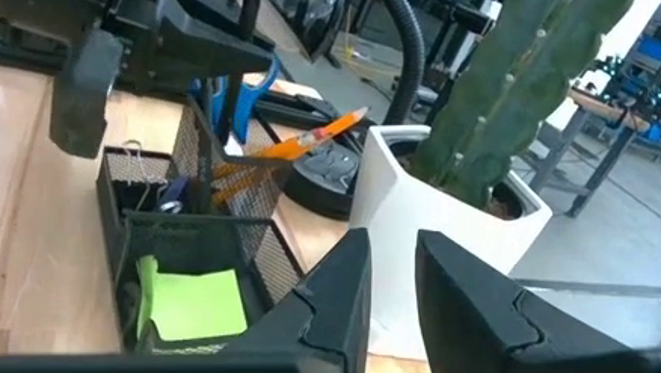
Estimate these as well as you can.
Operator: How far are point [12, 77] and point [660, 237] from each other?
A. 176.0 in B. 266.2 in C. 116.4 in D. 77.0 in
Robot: A.
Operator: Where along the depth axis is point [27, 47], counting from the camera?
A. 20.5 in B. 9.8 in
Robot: A.
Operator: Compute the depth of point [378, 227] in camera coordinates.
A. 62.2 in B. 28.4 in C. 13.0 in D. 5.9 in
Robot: C.
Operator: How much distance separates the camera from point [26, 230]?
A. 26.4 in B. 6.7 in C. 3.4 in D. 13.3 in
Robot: D.
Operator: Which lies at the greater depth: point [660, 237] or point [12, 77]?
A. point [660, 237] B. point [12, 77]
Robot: A.
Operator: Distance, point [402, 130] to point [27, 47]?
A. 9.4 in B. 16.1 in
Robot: B.
